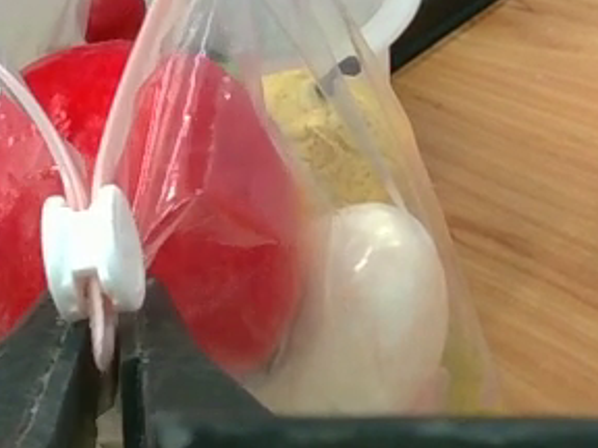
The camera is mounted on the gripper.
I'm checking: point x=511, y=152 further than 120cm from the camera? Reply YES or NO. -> NO.
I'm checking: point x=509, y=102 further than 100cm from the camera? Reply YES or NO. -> NO.
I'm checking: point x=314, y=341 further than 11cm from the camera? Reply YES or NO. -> YES.
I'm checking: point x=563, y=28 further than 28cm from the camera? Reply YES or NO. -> YES.
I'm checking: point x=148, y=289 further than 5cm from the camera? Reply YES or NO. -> YES.
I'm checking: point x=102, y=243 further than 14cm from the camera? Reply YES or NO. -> NO.
